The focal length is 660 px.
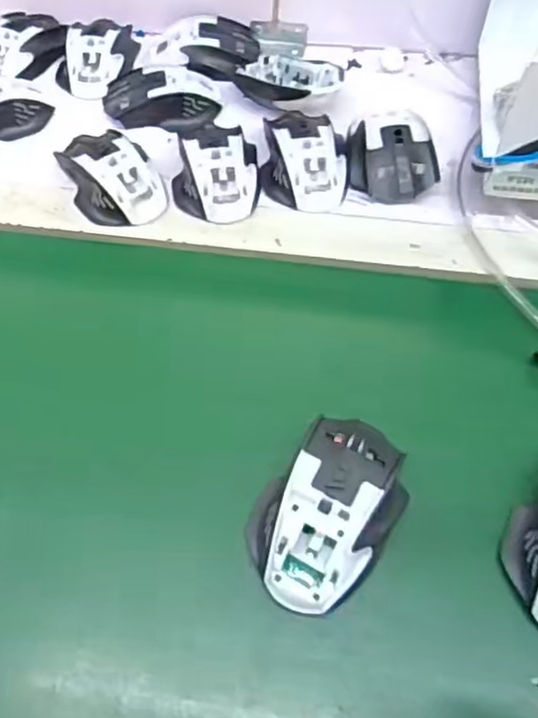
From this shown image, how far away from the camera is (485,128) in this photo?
575mm

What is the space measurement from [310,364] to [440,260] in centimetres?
19.0

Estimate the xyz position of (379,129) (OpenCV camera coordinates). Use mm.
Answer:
(94, -198, 563)

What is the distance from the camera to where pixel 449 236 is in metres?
0.543

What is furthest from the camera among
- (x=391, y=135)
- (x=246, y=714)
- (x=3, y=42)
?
(x=3, y=42)

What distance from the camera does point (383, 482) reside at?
1.351 ft

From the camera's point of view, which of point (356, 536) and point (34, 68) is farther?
point (34, 68)

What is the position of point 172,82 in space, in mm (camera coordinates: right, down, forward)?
(-91, -259, 592)

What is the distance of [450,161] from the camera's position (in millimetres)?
588

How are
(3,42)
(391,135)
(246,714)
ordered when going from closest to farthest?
(246,714) → (391,135) → (3,42)

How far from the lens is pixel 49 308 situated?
683 mm

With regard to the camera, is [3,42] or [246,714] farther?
[3,42]

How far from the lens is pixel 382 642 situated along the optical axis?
596 mm

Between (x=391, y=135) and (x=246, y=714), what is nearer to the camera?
(x=246, y=714)

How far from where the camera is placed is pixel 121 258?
0.688 m

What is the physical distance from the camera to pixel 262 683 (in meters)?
0.383

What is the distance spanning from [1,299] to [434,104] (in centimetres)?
47.7

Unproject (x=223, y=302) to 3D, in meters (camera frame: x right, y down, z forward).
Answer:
(-0.049, -0.061, 0.697)

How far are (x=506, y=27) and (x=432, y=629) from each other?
1.677 feet

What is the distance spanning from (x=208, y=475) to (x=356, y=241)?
0.302 meters

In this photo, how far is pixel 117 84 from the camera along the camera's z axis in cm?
61.7

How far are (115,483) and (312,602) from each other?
1.183ft

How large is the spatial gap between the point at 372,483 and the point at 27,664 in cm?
44.1
